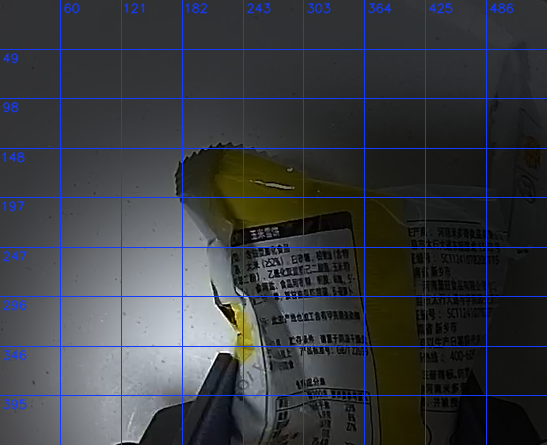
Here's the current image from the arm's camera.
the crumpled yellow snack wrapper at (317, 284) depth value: 9.8cm.
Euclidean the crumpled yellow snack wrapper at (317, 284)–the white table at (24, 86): 14.1cm.
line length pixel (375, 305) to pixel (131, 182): 8.9cm.
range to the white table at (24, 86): 16.5cm.
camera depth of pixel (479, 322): 9.7cm.
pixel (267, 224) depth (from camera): 10.2cm.
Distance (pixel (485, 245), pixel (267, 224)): 4.9cm.
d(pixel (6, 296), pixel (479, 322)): 14.3cm.
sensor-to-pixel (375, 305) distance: 9.6cm.
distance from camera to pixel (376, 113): 14.5cm.
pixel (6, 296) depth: 14.5cm.
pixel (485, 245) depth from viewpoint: 10.2cm.
